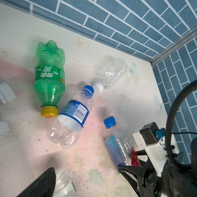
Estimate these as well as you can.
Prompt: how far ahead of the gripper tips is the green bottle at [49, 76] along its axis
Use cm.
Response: 16.4 centimeters

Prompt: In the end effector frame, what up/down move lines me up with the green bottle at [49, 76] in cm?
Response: up 4.0 centimeters

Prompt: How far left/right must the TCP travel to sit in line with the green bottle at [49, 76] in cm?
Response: left 11.7 centimeters

